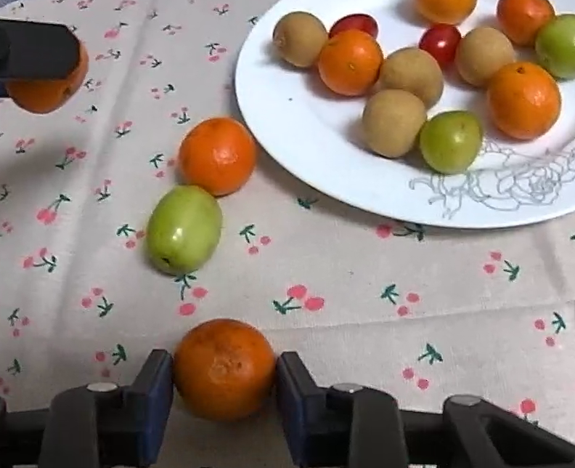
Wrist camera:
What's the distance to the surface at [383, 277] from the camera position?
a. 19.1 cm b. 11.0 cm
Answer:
a
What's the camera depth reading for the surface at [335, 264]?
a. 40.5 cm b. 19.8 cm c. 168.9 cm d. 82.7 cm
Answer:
b
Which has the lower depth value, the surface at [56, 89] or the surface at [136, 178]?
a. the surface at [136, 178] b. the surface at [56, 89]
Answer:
b
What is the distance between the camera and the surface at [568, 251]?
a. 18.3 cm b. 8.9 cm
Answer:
a
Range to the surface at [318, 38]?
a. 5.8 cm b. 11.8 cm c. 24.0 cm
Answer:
c
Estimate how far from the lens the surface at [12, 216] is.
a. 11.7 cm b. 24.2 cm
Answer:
b
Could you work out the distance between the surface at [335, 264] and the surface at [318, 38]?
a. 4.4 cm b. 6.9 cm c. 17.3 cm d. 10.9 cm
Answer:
d
